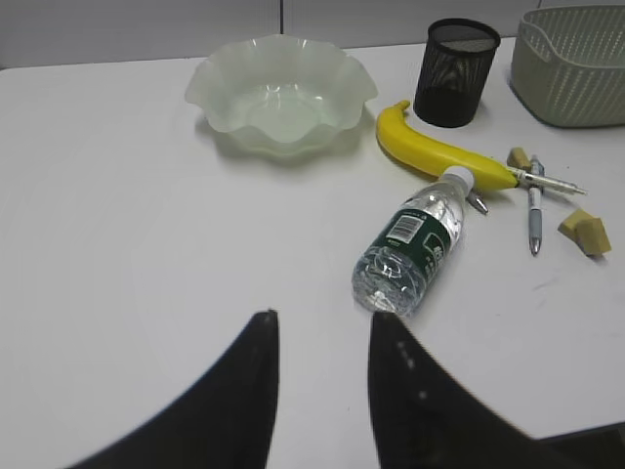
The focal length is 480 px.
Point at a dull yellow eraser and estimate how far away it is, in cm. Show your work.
Location: (593, 241)
Opposite edges: (585, 220), (597, 254)
Apparent size = sqrt((597 - 585)^2 + (254 - 220)^2) = 36 px
Real size: about 3.2 cm
Distance from the camera = focal length * real size / apparent size = 480 * 3.2 / 36 = 42.7 cm
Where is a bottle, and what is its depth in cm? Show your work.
Location: (394, 274)
Opposite edges: (390, 222), (445, 255)
Apparent size = sqrt((445 - 390)^2 + (255 - 222)^2) = 64 px
Real size: about 5.3 cm
Distance from the camera = focal length * real size / apparent size = 480 * 5.3 / 64 = 39.8 cm
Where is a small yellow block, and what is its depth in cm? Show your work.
Location: (567, 227)
Opposite edges: (566, 236), (583, 211)
Apparent size = sqrt((583 - 566)^2 + (236 - 211)^2) = 30 px
Real size: about 2.9 cm
Distance from the camera = focal length * real size / apparent size = 480 * 2.9 / 30 = 46.4 cm
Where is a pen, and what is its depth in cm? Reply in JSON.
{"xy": [534, 219], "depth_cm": 47.1}
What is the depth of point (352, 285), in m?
0.421
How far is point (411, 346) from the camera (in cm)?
9.8
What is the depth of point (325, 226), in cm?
47.0
